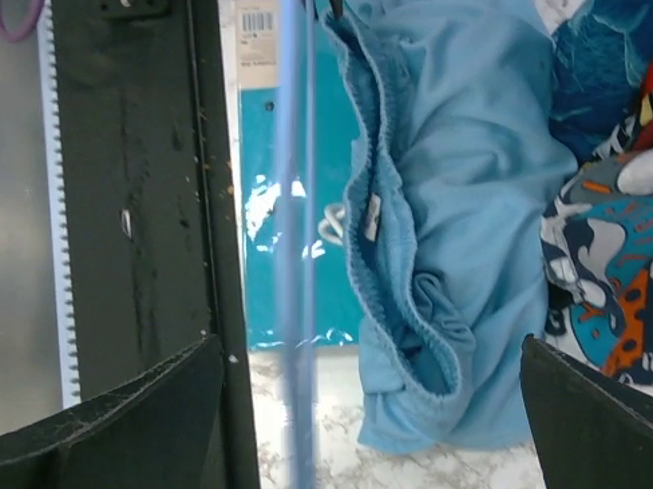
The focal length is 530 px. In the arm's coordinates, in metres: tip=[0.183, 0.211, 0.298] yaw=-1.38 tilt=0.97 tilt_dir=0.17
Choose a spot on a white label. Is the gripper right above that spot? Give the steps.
White label: pixel (256, 19)
Going straight down, the gripper lands at: (366, 345)
Offset right in the image ≈ -0.088 m
Offset up in the image ≈ 0.270 m
Image right, in the arm's axes = (cos(yaw), sin(yaw)) = (cos(-1.38), sin(-1.38)) = (0.190, -0.982)
Image up, in the arm's axes = (-sin(yaw), cos(yaw)) = (0.982, 0.190)
Move = offset right × image right + offset up × image up = -0.088 × (0.190, -0.982) + 0.270 × (0.982, 0.190) = (0.248, 0.138) m
Target = tip + move = (0.183, 0.211) + (0.248, 0.138) = (0.431, 0.349) m
Length of the move = √(0.248² + 0.138²) = 0.284 m
Lined up (within 0.02 m)? 0.284 ≥ 0.02, so no
